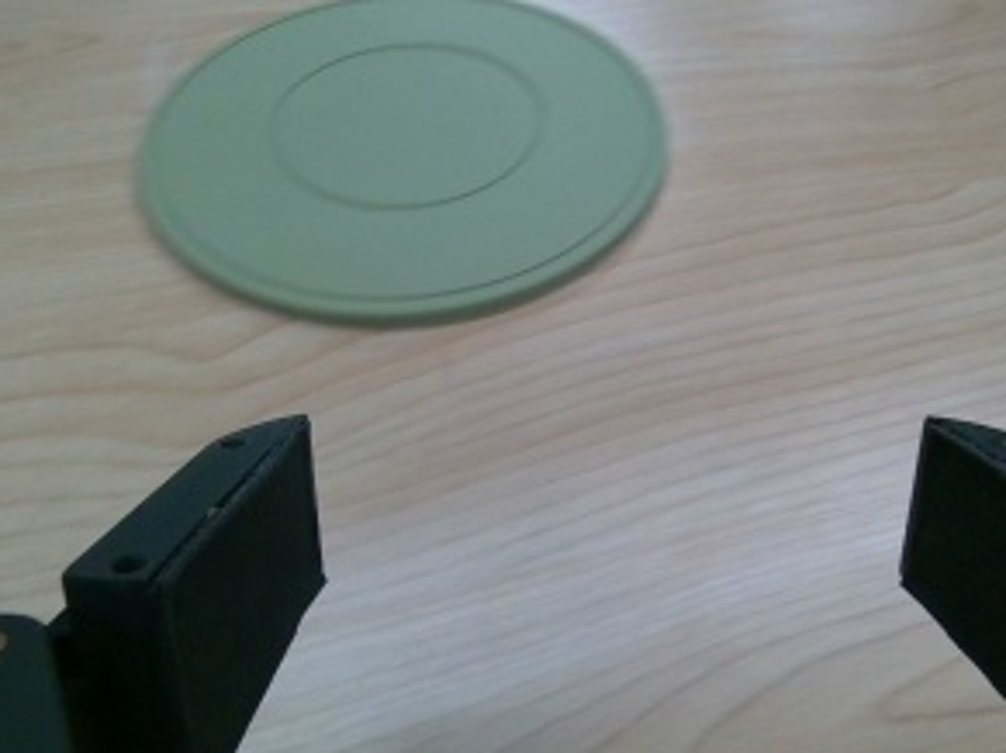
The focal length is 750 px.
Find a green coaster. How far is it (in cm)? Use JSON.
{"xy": [406, 153], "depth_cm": 22.2}
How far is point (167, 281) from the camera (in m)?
0.198
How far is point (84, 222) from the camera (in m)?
0.210
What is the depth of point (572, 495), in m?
0.165
